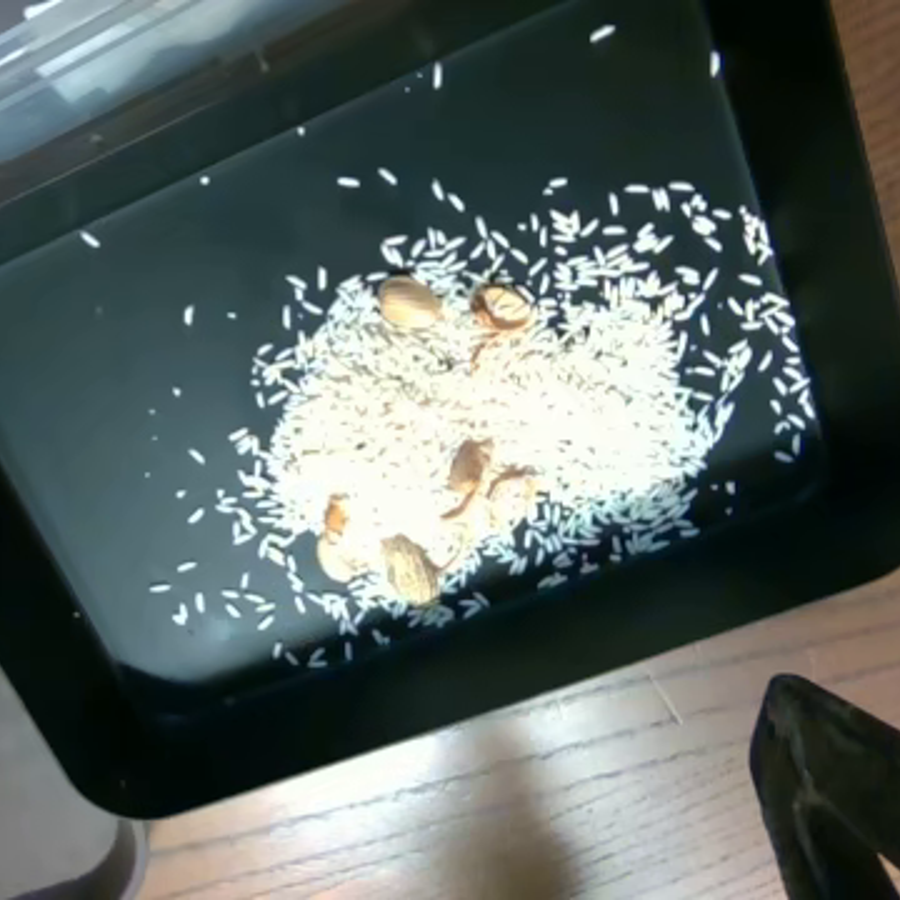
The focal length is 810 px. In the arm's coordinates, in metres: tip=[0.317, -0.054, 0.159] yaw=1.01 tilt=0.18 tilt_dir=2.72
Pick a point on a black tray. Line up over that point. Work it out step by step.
Black tray: pixel (8, 341)
Spot straight below the gripper: (357, 428)
Offset right in the picture ~ -0.110 m
Offset up in the picture ~ 0.025 m
Picture right, in the arm's axes = (cos(yaw), sin(yaw)) = (cos(1.01), sin(1.01)) = (0.532, 0.847)
Picture up, in the arm's axes = (-sin(yaw), cos(yaw)) = (-0.847, 0.532)
Move = offset right * picture right + offset up * picture up = -0.110 * (0.532, 0.847) + 0.025 * (-0.847, 0.532) = (-0.080, -0.080) m
New position = tip + move = (0.317, -0.054) + (-0.080, -0.080) = (0.237, -0.134) m
Distance to move = sqrt((-0.080)**2 + (-0.080)**2) = 0.113 m
Lined up to begin with (within 0.02 m)? 0.113 >= 0.02, so no
